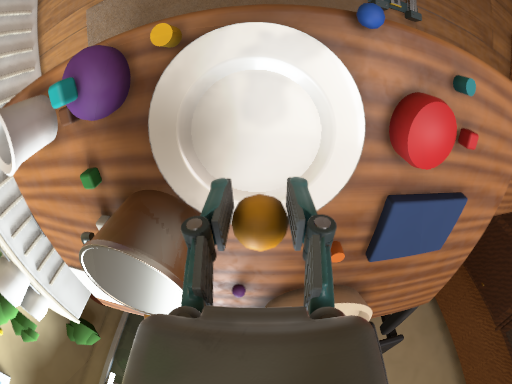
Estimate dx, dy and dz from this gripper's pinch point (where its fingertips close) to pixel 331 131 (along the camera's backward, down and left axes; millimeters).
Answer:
(-94, -78, -85)

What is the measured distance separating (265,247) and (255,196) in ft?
0.11

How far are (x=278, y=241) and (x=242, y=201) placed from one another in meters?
0.03

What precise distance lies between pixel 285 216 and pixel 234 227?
0.03 m

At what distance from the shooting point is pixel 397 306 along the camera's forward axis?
20.81 inches

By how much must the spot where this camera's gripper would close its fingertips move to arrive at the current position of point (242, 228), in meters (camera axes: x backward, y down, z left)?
(0.012, 0.013, 0.010)

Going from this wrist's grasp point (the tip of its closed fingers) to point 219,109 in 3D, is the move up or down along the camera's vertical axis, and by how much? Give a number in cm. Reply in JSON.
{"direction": "up", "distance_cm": 10.3}

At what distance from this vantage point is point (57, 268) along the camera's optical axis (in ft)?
3.07

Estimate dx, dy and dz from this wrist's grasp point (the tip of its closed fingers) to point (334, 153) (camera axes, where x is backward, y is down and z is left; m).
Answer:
(-0.106, -0.055, -0.092)

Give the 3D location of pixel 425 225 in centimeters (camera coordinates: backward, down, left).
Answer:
(-29.2, 6.0, -30.2)

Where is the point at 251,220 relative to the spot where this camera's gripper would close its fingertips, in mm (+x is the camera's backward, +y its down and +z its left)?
(14, 8, 5)

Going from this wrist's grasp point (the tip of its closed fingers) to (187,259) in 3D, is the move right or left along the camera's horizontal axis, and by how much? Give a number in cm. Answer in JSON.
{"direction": "left", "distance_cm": 3.4}

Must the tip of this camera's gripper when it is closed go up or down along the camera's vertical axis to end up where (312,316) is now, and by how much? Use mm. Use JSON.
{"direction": "down", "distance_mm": 33}

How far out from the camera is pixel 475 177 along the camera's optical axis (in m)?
0.26

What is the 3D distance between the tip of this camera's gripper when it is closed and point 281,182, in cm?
14.9

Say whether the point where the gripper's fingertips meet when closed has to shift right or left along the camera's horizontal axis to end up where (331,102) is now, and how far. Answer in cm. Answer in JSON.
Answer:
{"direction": "right", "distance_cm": 8.0}

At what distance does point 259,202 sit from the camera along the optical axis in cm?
12.6

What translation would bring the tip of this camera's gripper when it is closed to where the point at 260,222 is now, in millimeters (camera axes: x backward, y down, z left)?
(15, 9, 0)

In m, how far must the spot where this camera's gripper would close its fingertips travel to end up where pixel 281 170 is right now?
0.14

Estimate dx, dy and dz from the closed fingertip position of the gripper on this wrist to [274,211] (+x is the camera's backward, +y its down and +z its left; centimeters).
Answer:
(1.1, 0.3, -0.9)
